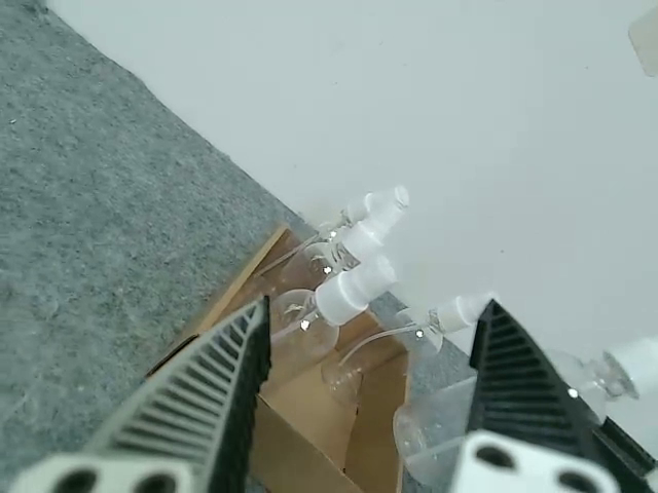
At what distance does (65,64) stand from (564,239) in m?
0.591

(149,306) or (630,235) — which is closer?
(149,306)

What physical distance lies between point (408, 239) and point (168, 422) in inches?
21.61

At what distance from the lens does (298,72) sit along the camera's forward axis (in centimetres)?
51.1

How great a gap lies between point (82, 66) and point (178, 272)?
0.248 metres

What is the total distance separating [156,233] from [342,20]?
28.8 centimetres

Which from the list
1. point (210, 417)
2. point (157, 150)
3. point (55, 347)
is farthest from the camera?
point (157, 150)

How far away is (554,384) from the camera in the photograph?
9.4 cm

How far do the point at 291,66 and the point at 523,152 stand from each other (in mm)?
281

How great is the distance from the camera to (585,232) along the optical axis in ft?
1.901

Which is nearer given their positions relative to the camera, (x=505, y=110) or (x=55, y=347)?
(x=55, y=347)

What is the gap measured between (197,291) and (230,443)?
0.316 meters

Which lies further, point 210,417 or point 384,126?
point 384,126

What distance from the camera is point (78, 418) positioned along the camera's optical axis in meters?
0.248

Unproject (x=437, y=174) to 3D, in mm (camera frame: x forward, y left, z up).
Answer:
(560, -133, 93)

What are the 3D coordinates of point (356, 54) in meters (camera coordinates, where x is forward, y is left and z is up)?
(0.497, -0.031, 0.209)

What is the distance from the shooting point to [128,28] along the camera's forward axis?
19.52 inches

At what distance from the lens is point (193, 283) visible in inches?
15.30

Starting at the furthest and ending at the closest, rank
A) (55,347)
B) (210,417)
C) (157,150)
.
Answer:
(157,150)
(55,347)
(210,417)

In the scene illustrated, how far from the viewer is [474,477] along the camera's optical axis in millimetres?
73

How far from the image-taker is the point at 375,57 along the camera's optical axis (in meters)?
0.497

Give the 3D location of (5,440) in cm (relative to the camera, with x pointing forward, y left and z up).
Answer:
(21.7, 15.1, -8.9)

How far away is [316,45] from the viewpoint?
0.495 meters
